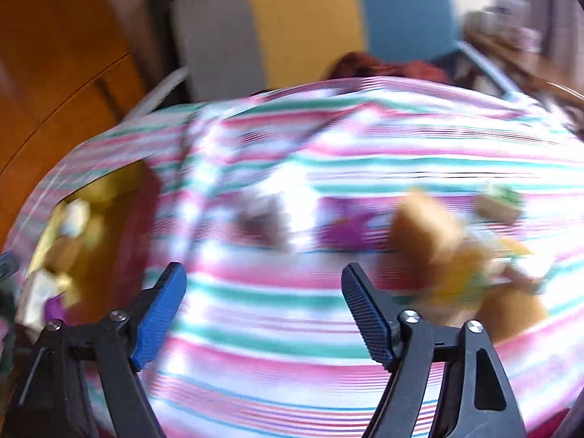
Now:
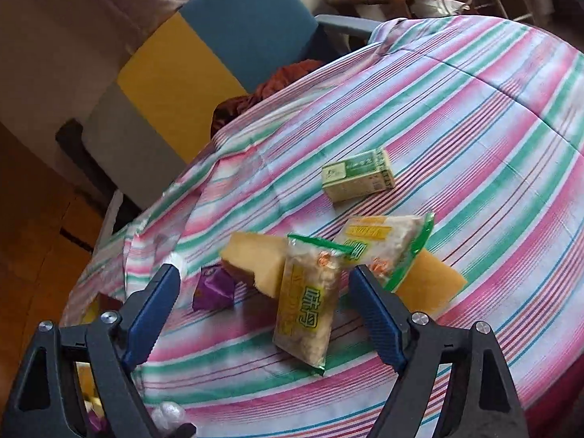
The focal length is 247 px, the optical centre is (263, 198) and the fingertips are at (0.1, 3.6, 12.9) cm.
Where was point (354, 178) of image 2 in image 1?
[503, 203]
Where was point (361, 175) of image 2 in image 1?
[507, 205]
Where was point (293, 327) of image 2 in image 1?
[446, 301]
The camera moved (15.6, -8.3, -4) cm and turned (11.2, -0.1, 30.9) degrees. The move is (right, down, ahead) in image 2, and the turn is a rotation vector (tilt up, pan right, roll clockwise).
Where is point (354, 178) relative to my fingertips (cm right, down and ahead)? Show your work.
Same point in image 1: (503, 203)
Lens distortion: too large to triangulate
Depth by eye ≈ 22.0 cm
Right of the camera ≈ 8.6 cm
Down from the camera ≈ -1.9 cm
From the fingertips = (right, down, depth) - fingertips = (8.6, -1.9, 22.0) - (0.1, 3.6, 12.9) = (8.5, -5.5, 9.1) cm
Is that point where the fingertips would close? no
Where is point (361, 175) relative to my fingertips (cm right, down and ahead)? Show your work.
Same point in image 1: (507, 205)
Lens distortion: too large to triangulate
Depth by eye ≈ 21.7 cm
Right of the camera ≈ 9.2 cm
Down from the camera ≈ -2.1 cm
From the fingertips = (right, down, depth) - fingertips = (9.2, -2.1, 21.7) - (0.1, 3.6, 12.9) = (9.1, -5.7, 8.8) cm
Is that point where the fingertips would close? no
